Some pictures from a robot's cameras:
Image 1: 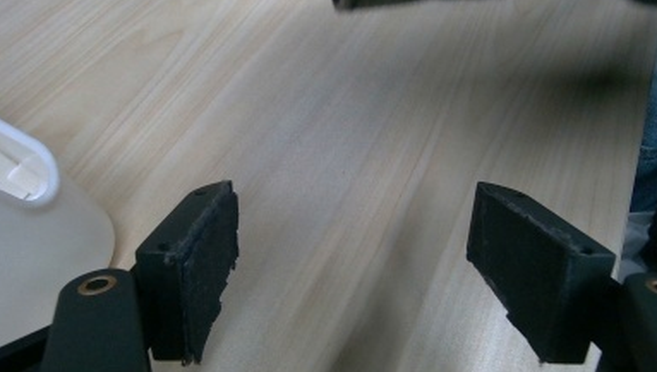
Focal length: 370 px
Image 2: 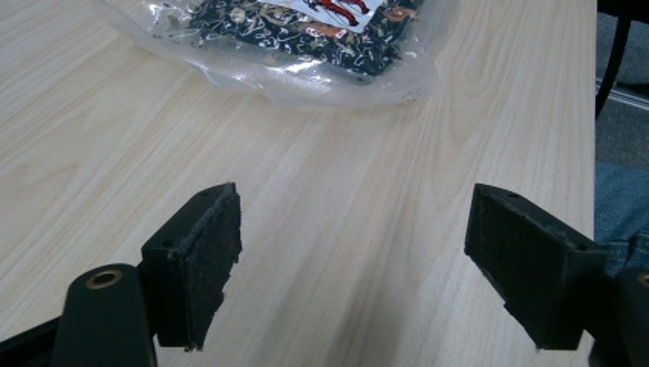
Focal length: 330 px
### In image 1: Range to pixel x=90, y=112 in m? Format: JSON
{"value_m": 0.186}

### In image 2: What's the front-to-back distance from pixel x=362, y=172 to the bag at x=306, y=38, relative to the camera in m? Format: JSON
{"value_m": 0.036}

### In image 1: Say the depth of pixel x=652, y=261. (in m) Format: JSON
{"value_m": 0.230}

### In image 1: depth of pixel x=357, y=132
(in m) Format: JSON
{"value_m": 0.177}

